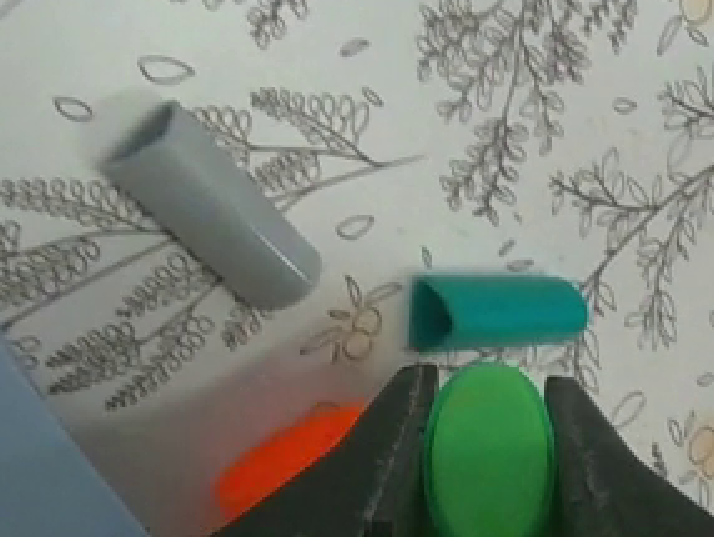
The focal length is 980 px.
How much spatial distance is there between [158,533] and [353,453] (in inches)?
1.97

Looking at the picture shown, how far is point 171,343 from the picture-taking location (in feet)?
0.466

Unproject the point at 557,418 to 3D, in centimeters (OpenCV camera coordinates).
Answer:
(2.5, 1.8, 11.8)

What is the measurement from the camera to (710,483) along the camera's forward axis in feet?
0.684

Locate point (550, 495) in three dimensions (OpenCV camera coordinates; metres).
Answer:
(0.021, 0.025, 0.106)

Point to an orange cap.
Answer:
(290, 448)

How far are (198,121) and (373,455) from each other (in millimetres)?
53

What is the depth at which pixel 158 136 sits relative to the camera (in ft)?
0.434

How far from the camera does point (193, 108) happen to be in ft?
0.456

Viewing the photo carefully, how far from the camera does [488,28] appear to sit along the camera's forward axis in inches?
6.37

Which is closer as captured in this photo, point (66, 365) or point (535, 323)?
point (66, 365)

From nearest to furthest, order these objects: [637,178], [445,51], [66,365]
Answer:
1. [66,365]
2. [445,51]
3. [637,178]

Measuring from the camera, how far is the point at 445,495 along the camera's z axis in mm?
111

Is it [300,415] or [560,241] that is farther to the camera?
[560,241]

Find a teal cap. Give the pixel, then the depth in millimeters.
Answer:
(500, 310), 163 millimeters

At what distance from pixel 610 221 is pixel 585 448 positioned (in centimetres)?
8.5

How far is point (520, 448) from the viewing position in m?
0.112

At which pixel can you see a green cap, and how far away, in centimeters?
[490, 505], 10.9 centimeters

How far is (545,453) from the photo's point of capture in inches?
4.37

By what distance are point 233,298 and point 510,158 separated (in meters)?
0.054
